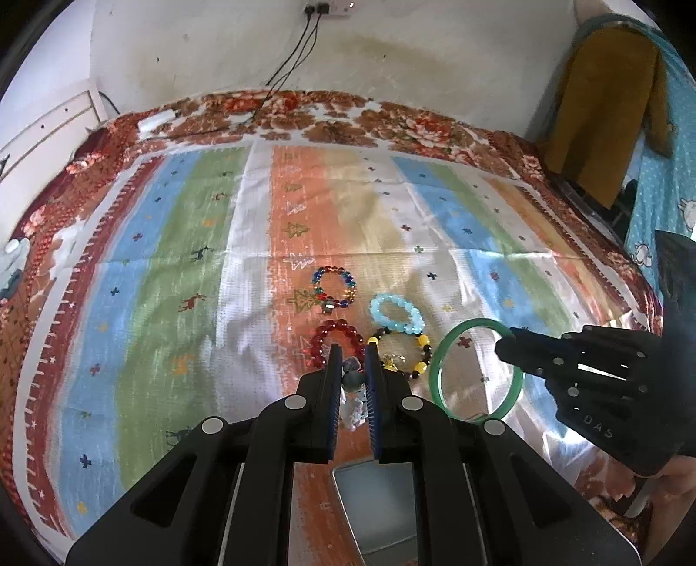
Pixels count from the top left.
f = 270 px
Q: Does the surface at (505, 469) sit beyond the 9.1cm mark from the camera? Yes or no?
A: no
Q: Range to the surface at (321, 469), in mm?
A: approximately 199mm
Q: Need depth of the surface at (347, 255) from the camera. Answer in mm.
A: approximately 387mm
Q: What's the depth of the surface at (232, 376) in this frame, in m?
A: approximately 0.236m
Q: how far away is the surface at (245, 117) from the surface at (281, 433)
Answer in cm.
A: approximately 90.7cm
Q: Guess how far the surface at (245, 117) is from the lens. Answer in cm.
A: approximately 68.0cm
